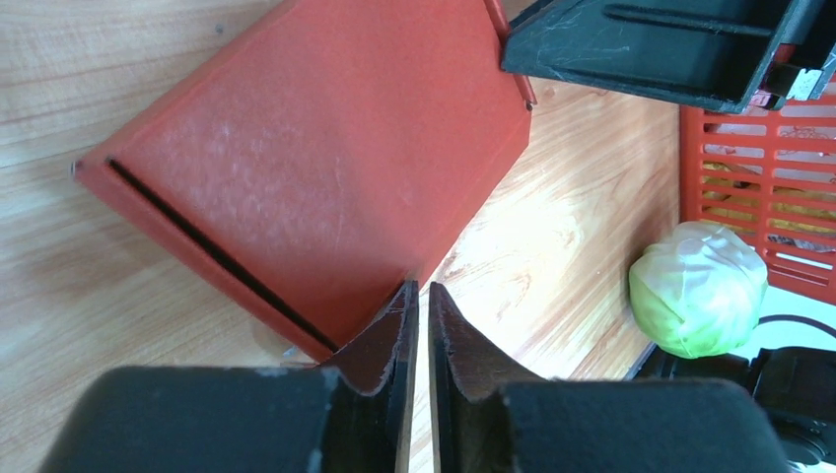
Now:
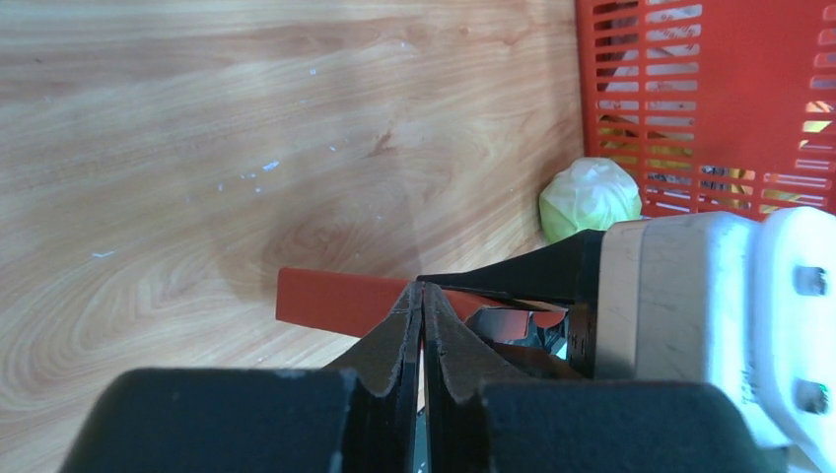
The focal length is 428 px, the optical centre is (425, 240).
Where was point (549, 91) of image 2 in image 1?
[644, 140]
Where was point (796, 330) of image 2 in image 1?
out of view
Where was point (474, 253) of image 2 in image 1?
[556, 358]
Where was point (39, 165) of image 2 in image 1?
out of view
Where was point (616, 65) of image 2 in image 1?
[733, 105]
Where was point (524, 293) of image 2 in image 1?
moved
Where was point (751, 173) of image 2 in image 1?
out of view
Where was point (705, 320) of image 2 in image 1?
out of view
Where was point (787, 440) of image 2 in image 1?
out of view
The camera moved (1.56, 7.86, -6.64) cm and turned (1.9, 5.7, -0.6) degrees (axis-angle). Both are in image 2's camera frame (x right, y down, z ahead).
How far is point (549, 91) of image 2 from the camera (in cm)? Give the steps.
Same point in image 1: (644, 140)
Lens distortion: small
With the camera's turn undone = (644, 140) rotated by (-1.9, -5.7, 0.6) degrees = (592, 161)
Disparity in y = 161 - 91 = 70 px
Pixels from centre = 161 - 240 = -79 px
Depth = (focal length * move down - pixels from centre * move ahead) / disparity = (428 * 7.86 - (-79) * (-6.64)) / 70 = (3364.08 - 524.56) / 70 = 2839.52 / 70 = 40.6 cm
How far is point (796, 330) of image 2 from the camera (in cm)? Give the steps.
Same point in image 1: out of view, so can't triangulate
Depth ≈ 6.9 cm
